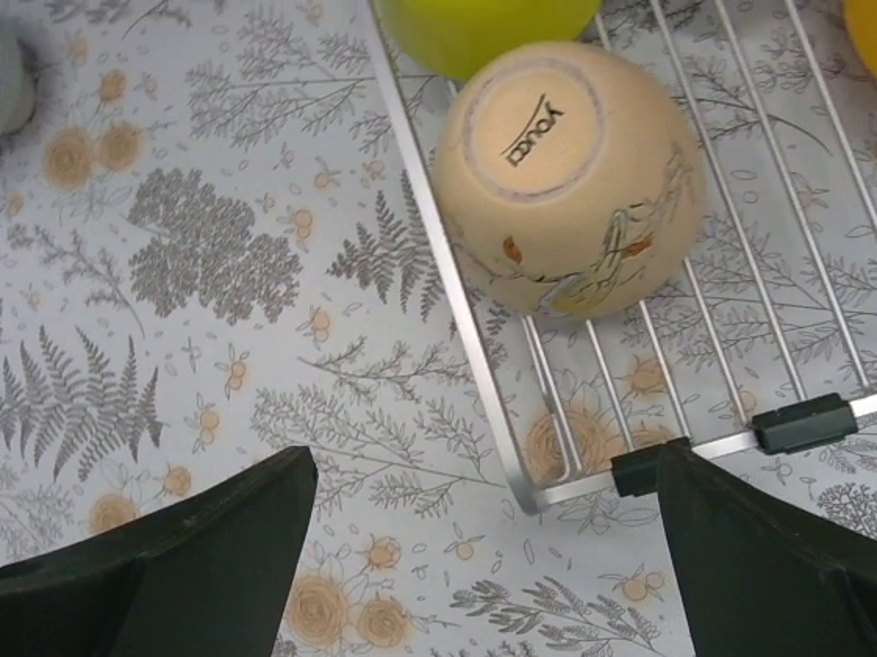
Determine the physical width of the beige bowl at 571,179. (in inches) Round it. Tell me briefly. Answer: The beige bowl at 571,179 has a width of 4 inches.
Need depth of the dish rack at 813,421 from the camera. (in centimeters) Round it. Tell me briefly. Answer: From the lens, the dish rack at 813,421 is about 20 centimeters away.
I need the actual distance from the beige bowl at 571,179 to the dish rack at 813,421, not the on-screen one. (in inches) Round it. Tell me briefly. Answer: From the beige bowl at 571,179 to the dish rack at 813,421 it is 4 inches.
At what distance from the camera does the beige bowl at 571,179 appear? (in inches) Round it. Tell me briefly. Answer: Measured from the camera, the beige bowl at 571,179 is 8 inches away.
